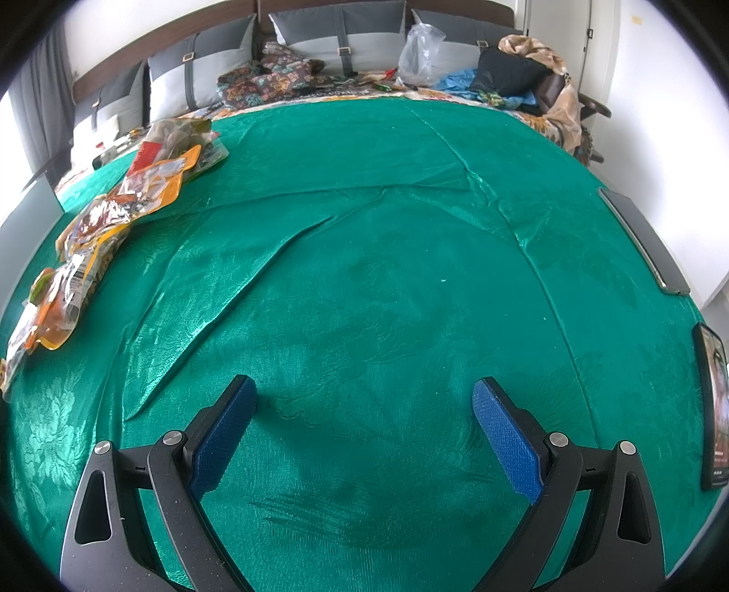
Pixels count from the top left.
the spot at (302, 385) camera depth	11.9 centimetres
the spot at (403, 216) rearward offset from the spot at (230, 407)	10.3 centimetres
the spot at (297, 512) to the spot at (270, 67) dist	133.1 centimetres
